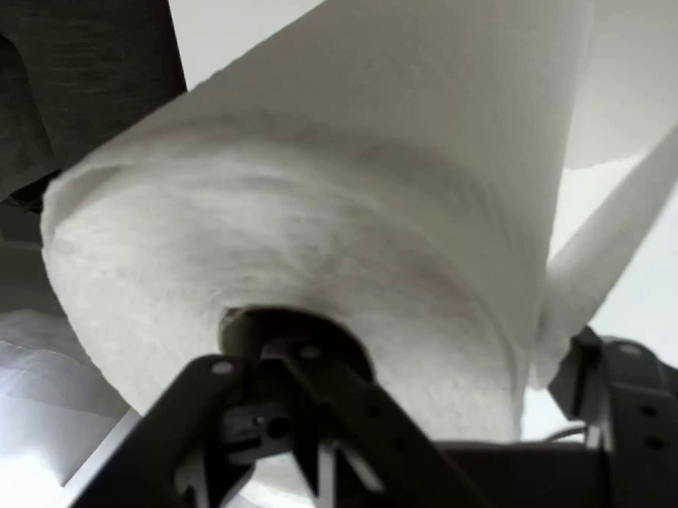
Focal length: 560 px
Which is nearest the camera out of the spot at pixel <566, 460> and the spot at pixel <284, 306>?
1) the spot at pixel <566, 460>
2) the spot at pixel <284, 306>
1) the spot at pixel <566, 460>
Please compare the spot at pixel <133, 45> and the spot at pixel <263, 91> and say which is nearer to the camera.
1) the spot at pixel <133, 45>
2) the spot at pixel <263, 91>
2) the spot at pixel <263, 91>
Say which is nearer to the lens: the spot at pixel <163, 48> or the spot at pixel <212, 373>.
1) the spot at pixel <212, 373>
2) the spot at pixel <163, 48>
1) the spot at pixel <212, 373>
